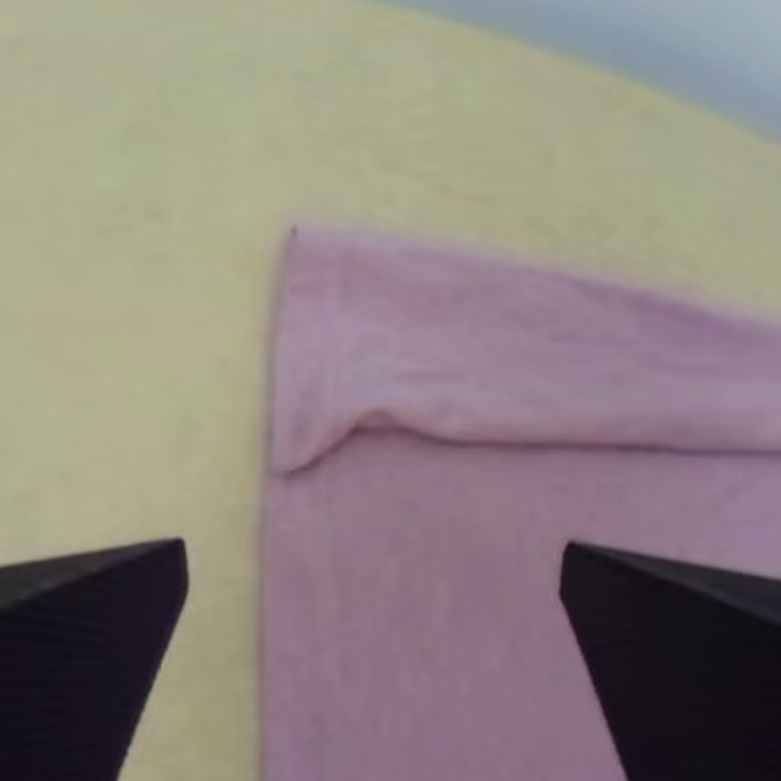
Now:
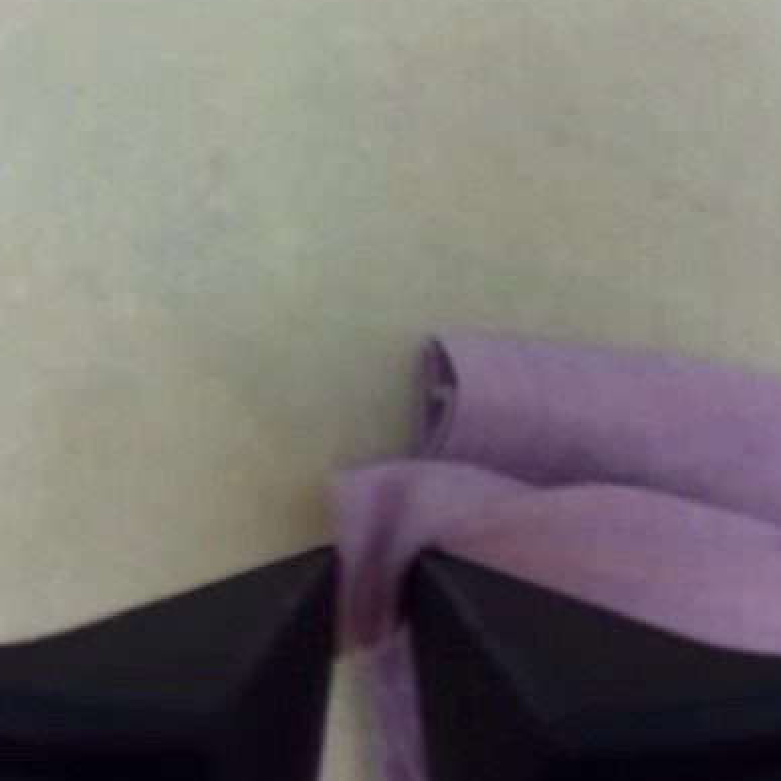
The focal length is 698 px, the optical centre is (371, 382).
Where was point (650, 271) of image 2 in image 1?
[440, 225]
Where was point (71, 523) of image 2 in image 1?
[139, 311]
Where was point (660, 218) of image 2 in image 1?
[447, 203]
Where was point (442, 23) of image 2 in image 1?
[332, 121]
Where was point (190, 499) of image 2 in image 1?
[200, 303]
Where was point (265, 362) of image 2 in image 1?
[240, 250]
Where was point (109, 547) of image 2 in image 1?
[157, 322]
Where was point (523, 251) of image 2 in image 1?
[368, 214]
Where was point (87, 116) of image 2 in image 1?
[161, 152]
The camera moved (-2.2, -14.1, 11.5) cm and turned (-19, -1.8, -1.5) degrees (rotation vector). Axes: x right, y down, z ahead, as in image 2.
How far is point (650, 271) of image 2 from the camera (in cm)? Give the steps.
Same point in image 1: (440, 225)
Lens distortion: too large to triangulate
Estimated depth ~ 15.4 cm
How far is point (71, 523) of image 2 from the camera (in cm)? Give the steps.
Same point in image 1: (139, 311)
Lens distortion: too large to triangulate
Estimated depth ~ 12.5 cm
